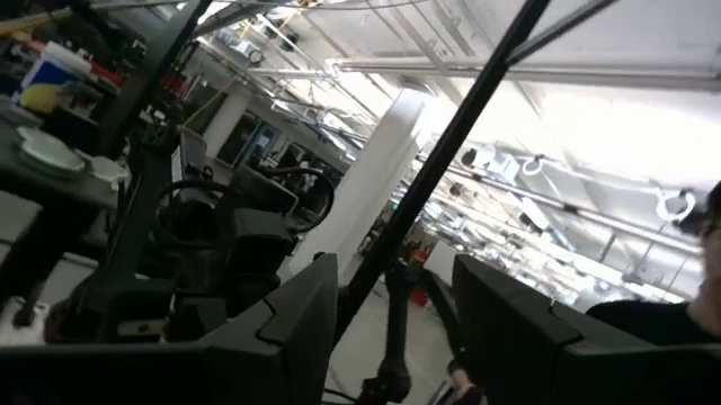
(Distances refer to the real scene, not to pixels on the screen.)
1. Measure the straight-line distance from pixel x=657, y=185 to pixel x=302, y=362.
4.07 m
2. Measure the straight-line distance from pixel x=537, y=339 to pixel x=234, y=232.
0.26 m
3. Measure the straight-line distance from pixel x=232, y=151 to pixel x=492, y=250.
3.52 m
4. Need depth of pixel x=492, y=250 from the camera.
4.76 m
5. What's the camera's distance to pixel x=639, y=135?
2.80 m
